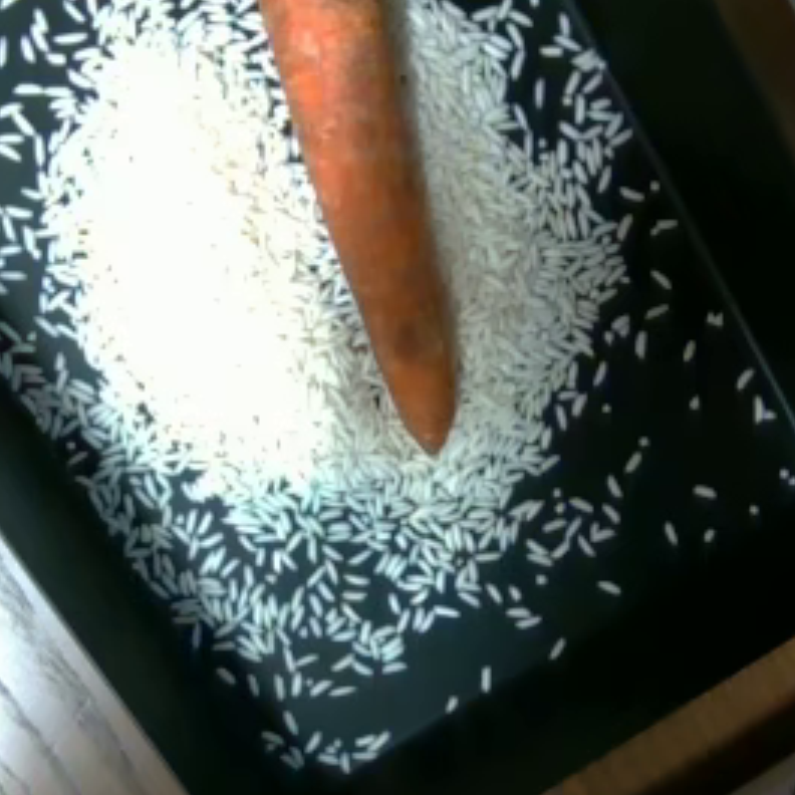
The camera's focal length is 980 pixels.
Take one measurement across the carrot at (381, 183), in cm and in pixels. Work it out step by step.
Real size: about 2.5 cm
Edge pixels: (321, 197), (424, 174)
Size in the image = sqrt((424 - 321)^2 + (197 - 174)^2) = 106 px
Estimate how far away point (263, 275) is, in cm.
24.0
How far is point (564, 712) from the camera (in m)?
0.247
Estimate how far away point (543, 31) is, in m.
0.235
